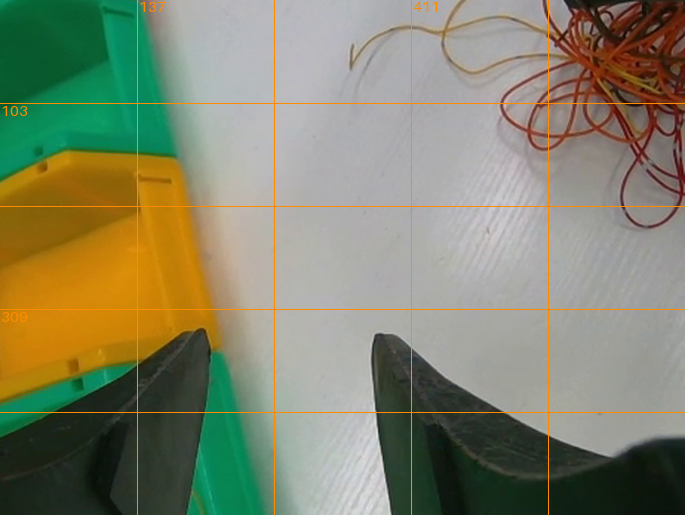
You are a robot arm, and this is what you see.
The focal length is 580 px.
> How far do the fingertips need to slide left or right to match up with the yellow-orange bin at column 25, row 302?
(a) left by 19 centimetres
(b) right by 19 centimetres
a
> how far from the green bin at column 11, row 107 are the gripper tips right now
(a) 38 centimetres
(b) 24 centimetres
a
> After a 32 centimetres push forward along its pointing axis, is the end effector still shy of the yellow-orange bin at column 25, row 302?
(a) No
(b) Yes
a
